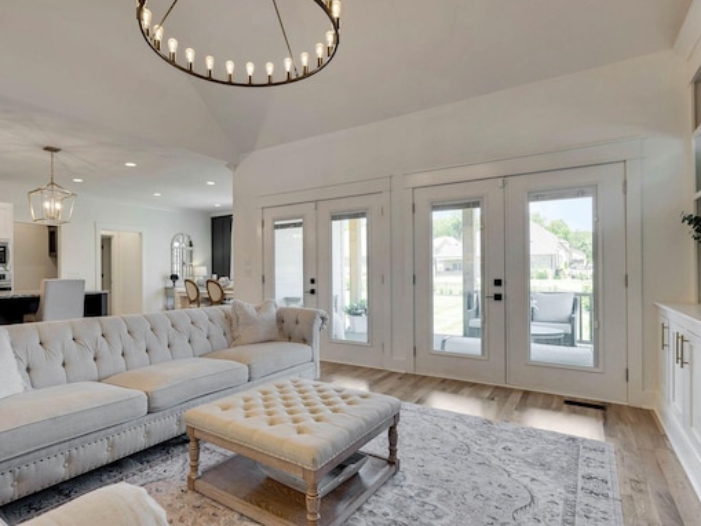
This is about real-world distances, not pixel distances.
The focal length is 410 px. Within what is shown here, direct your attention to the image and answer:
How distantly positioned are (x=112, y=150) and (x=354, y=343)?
3.97 metres

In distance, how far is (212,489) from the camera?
2.00m

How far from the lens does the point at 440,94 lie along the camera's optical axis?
4.39 meters

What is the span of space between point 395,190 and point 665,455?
127 inches

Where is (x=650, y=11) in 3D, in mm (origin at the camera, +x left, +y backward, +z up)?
(-2257, -3339, 1900)

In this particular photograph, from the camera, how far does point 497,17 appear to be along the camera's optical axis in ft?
11.9

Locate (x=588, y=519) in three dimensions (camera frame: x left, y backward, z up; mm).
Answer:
(-1102, -1993, -1200)

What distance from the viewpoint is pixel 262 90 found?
16.3 feet

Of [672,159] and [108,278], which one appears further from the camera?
[108,278]

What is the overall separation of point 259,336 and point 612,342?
10.2 ft

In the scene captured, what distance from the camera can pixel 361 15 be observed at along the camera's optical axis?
3.85 m

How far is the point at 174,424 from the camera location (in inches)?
99.1

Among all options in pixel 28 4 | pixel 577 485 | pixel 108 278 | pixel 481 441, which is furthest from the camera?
pixel 108 278

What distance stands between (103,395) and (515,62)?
4236 millimetres

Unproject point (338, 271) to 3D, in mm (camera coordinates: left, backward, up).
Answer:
(173, -5225, -119)

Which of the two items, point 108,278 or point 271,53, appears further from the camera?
point 108,278

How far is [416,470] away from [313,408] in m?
0.75

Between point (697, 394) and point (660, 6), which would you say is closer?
point (697, 394)

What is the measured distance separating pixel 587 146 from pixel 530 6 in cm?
127

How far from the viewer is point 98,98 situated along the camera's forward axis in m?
4.16

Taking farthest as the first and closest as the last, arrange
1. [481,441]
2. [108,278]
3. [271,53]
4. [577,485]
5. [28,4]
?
1. [108,278]
2. [271,53]
3. [28,4]
4. [481,441]
5. [577,485]

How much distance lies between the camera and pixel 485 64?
400 centimetres

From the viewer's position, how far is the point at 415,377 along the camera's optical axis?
4465 mm
